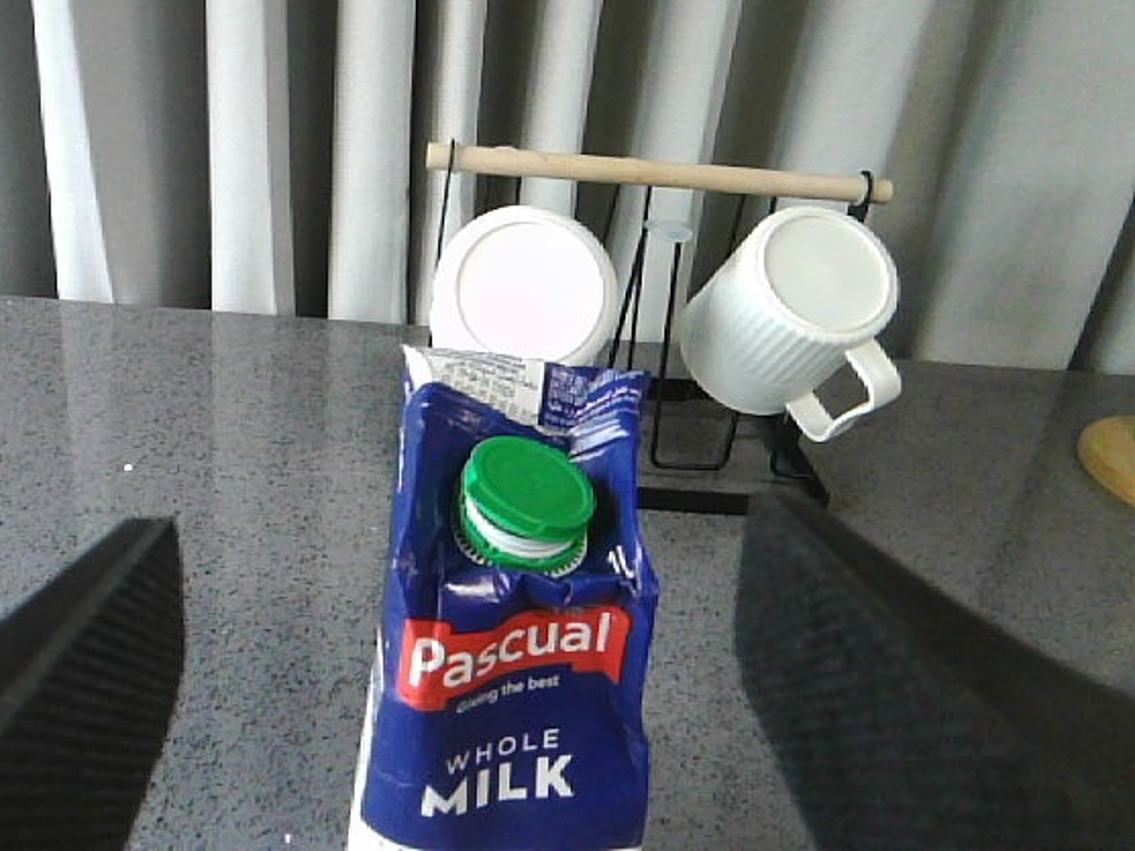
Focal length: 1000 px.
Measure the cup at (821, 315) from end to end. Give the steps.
Actual size ≈ 11.3 cm
Edge pixels: (738, 410), (883, 246)
Size in the image = √((883 − 738)² + (410 − 246)²) = 219 px
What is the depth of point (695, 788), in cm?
38.3
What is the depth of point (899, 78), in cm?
63.2
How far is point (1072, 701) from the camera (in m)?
0.071
